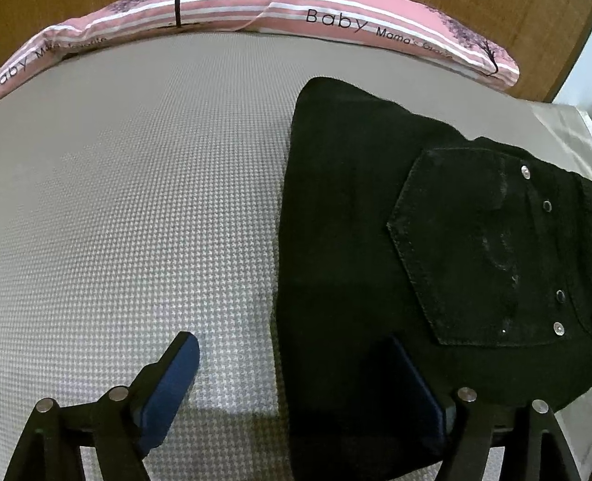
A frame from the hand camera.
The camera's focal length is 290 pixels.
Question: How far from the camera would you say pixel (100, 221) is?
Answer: 5.8 inches

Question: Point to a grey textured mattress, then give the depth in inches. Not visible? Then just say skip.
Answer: (105, 204), 6.0 inches

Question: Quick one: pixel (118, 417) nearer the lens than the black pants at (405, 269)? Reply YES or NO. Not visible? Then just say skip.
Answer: YES

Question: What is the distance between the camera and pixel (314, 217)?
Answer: 5.5 inches

